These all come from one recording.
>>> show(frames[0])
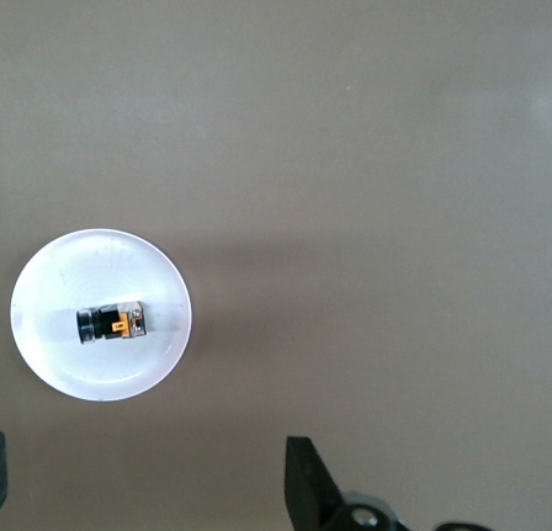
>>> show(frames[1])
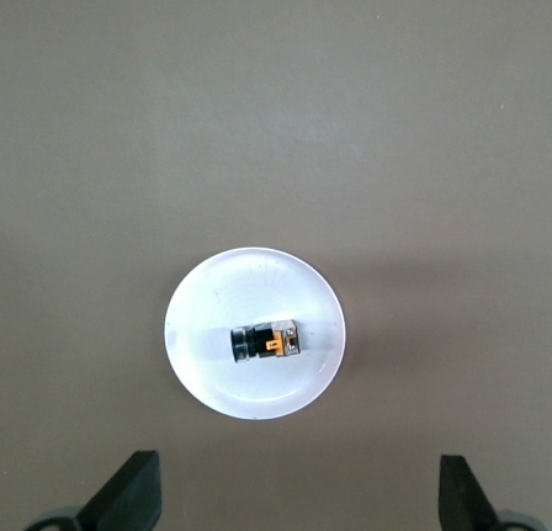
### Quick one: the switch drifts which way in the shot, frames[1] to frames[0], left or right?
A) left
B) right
A

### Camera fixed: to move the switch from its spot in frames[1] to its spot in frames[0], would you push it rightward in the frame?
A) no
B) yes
A

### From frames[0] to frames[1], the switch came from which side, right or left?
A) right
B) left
B

